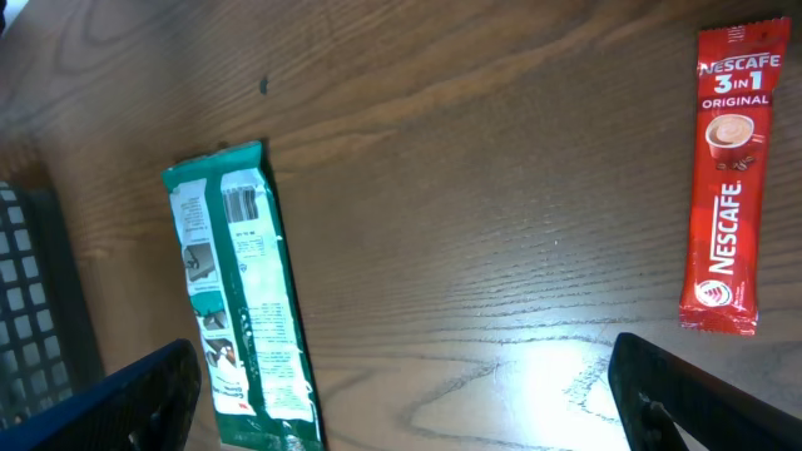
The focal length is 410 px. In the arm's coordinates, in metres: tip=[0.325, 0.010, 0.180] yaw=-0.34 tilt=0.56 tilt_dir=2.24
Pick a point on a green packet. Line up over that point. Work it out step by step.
Green packet: pixel (229, 232)
Where the gripper would land: (539, 241)
Gap right in the image ≈ -0.274 m
Gap up in the image ≈ -0.013 m (measured parallel to the ground, though from here the point appears above the landing spot)
Image right, in the arm's axes = (cos(yaw), sin(yaw)) = (cos(-0.34), sin(-0.34)) = (0.943, -0.333)
Image up, in the arm's axes = (-sin(yaw), cos(yaw)) = (0.333, 0.943)
Move = gap right · image right + gap up · image up = -0.274 · (0.943, -0.333) + (-0.013) · (0.333, 0.943) = (-0.263, 0.079) m
New position = tip + move = (0.325, 0.010) + (-0.263, 0.079) = (0.062, 0.089) m
Distance to move = √((-0.263)² + 0.079²) = 0.275 m
Lined up before the move (within 0.02 m)? 0.275 ≥ 0.02, so no
